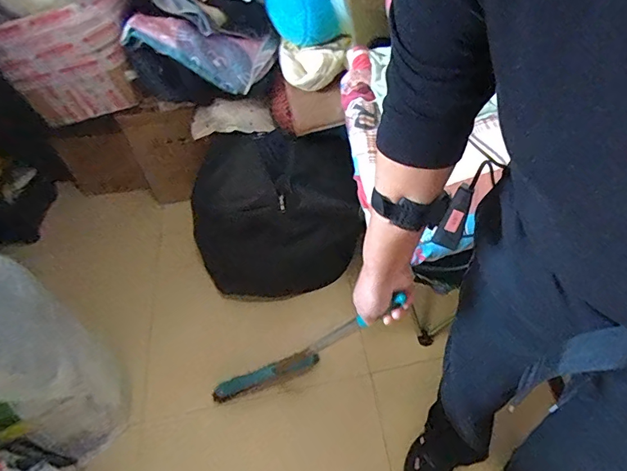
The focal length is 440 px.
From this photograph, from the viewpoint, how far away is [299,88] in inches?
46.67

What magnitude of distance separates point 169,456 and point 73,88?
962 millimetres

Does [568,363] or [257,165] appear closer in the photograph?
[568,363]

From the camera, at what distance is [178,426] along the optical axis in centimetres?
120.7

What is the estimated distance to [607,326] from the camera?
337mm

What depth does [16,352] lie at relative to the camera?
86.9 cm

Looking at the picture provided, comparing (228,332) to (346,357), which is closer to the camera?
(346,357)

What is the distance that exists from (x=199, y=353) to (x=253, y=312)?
0.580 ft

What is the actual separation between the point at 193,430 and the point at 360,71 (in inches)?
38.92

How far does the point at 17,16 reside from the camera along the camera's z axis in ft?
3.417

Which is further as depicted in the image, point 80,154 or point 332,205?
point 80,154

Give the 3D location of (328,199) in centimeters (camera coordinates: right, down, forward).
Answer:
(4.3, -9.9, 116.7)

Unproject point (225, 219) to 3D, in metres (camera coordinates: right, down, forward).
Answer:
(-0.221, -0.046, 1.172)

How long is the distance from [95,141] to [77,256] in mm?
366

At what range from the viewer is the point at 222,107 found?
1.238m

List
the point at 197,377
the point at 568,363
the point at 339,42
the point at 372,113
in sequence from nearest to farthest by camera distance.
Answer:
1. the point at 568,363
2. the point at 372,113
3. the point at 339,42
4. the point at 197,377

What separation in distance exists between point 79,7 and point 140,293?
0.779 meters

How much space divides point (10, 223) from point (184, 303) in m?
0.634

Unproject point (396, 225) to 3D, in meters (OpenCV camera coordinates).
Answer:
(0.087, -0.011, 0.449)

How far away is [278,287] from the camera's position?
1305 millimetres

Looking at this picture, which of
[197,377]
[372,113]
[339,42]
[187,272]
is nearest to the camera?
[372,113]

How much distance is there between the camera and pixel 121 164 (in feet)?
5.101

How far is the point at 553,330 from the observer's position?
39.6cm
